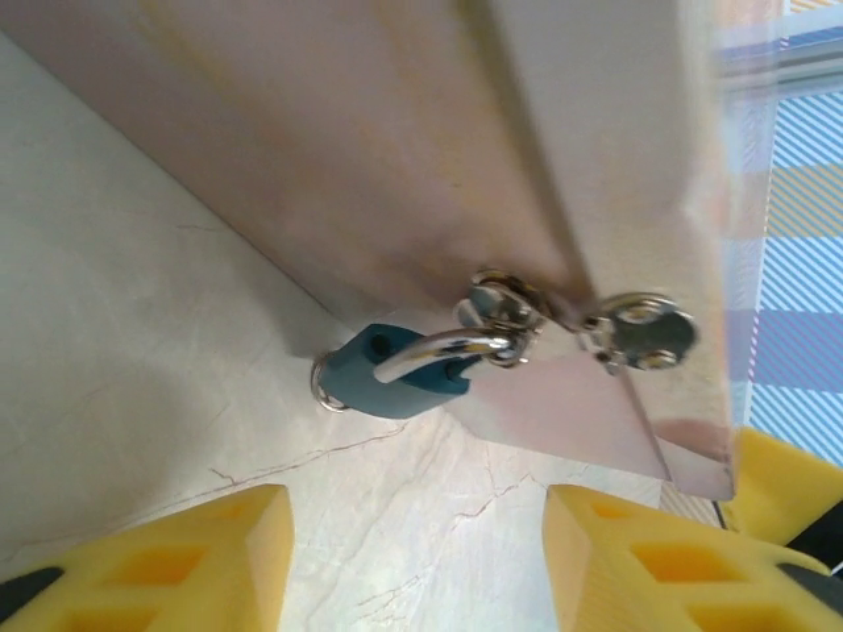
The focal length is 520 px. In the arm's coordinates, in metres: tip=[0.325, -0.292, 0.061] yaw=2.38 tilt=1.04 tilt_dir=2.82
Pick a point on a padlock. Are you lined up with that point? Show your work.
Padlock: at (389, 374)
Spot straight below the gripper: (259, 467)
Error right in the image ~ 0.001 m
Error up in the image ~ 0.025 m
Image right, in the arm's axes = (cos(yaw), sin(yaw)) = (cos(2.38), sin(2.38)) = (-0.724, 0.690)
Image up, in the arm's axes = (-sin(yaw), cos(yaw)) = (-0.690, -0.724)
Move = error right * image right + error up * image up = 0.001 * (-0.724, 0.690) + 0.025 * (-0.690, -0.724) = (-0.018, -0.017) m
New position = tip + move = (0.325, -0.292) + (-0.018, -0.017) = (0.307, -0.309) m
Length of the move = sqrt((-0.018)**2 + (-0.017)**2) = 0.025 m
Lined up (within 0.02 m)? 0.025 >= 0.02, so no
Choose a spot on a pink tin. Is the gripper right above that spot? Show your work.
Pink tin: at (395, 132)
Spot straight below the gripper: (259, 467)
Error right in the image ~ -0.023 m (measured in the arm's xy plane; from this camera angle, the point appears right of the landing spot)
Error up in the image ~ 0.060 m
Image right, in the arm's axes = (cos(yaw), sin(yaw)) = (cos(2.38), sin(2.38)) = (-0.724, 0.690)
Image up, in the arm's axes = (-sin(yaw), cos(yaw)) = (-0.690, -0.724)
Move = error right * image right + error up * image up = -0.023 * (-0.724, 0.690) + 0.060 * (-0.690, -0.724) = (-0.025, -0.059) m
New position = tip + move = (0.325, -0.292) + (-0.025, -0.059) = (0.300, -0.351) m
Length of the move = sqrt((-0.025)**2 + (-0.059)**2) = 0.064 m
Lined up (within 0.02 m)? 0.064 >= 0.02, so no
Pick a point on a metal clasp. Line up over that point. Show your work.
Metal clasp: at (501, 310)
Spot straight below the gripper: (259, 467)
Error right in the image ~ -0.001 m
Error up in the image ~ 0.038 m
Image right, in the arm's axes = (cos(yaw), sin(yaw)) = (cos(2.38), sin(2.38)) = (-0.724, 0.690)
Image up, in the arm's axes = (-sin(yaw), cos(yaw)) = (-0.690, -0.724)
Move = error right * image right + error up * image up = -0.001 * (-0.724, 0.690) + 0.038 * (-0.690, -0.724) = (-0.025, -0.028) m
New position = tip + move = (0.325, -0.292) + (-0.025, -0.028) = (0.300, -0.320) m
Length of the move = sqrt((-0.025)**2 + (-0.028)**2) = 0.038 m
Already lined up (within 0.02 m)? 0.038 >= 0.02, so no
